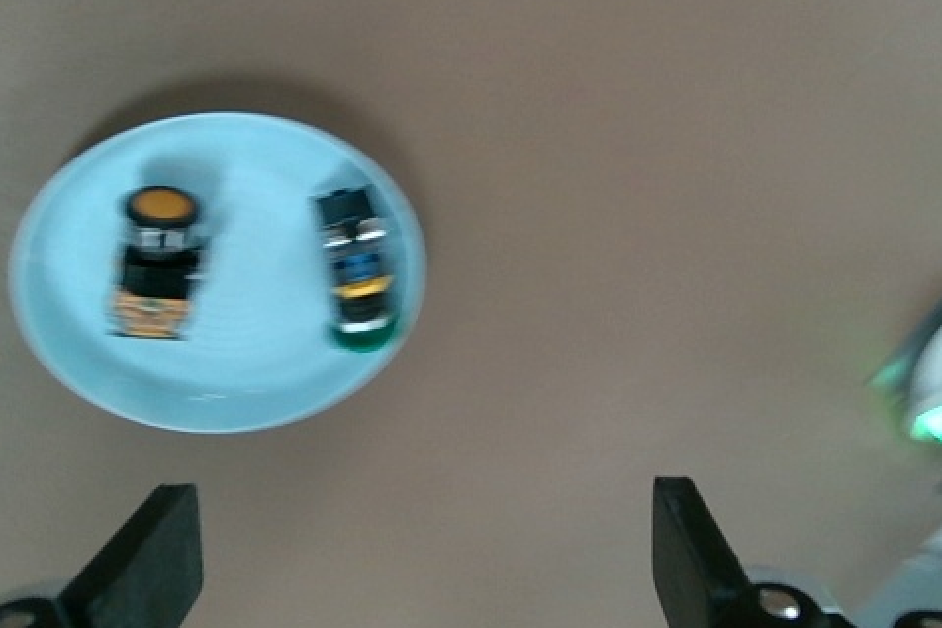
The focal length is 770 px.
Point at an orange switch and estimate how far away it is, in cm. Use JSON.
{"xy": [159, 254], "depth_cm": 33.6}
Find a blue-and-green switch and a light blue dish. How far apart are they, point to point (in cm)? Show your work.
Blue-and-green switch: pixel (359, 268), depth ≈ 36.1 cm
Light blue dish: pixel (214, 272), depth ≈ 38.2 cm
Offset across the image ≈ 7.6 cm
Depth offset = 38.2 - 36.1 = 2.1 cm
Straight-line distance = √(offset across the image² + depth offset²) = √(7.6² + 2.1²) = 7.9 cm
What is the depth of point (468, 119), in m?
0.379
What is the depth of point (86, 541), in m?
0.450
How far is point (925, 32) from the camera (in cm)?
42.5
